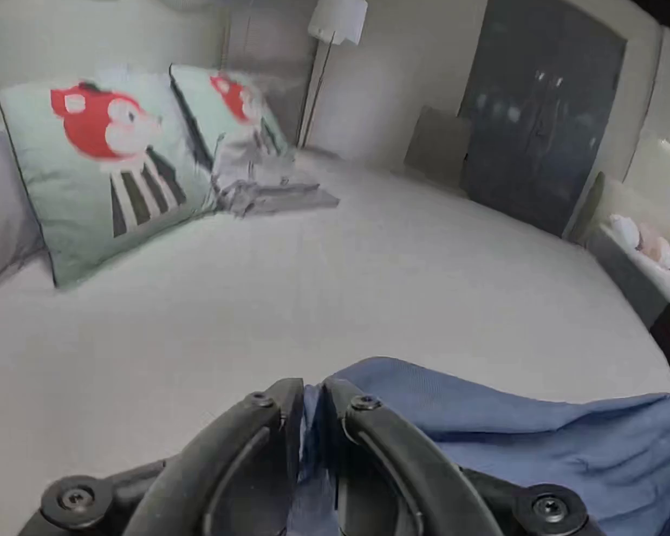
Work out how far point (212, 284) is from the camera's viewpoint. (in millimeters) 478 mm
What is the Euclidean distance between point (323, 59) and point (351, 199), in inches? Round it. 86 in
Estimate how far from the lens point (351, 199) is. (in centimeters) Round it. 93 cm
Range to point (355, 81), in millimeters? 2387 mm
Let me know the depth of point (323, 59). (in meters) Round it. 2.34 m
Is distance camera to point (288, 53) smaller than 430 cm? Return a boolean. true
